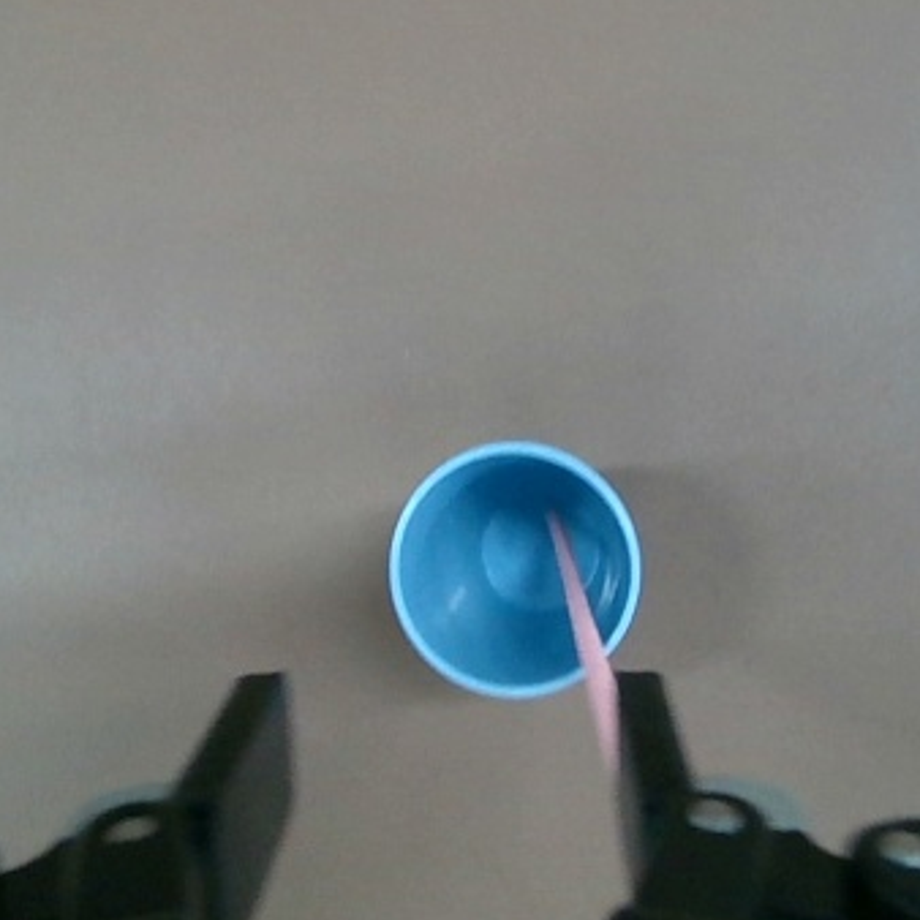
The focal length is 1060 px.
Q: How far is the chopstick at pixel (583, 635) laterally from where the fingertips are? Report lengths in centimetres. No need to be exact. Leave out the unit. Positive means right.
A: 3
Q: what's the forward distance to the chopstick at pixel (583, 635) from the fingertips along the tool axis
Report lengths in centimetres. No need to be exact. Leave out the unit.
A: 18
Q: If I'm looking through this camera, how far away is the cup at pixel (488, 570)? Report lengths in centimetres. No need to be exact. Leave out the unit.
A: 43
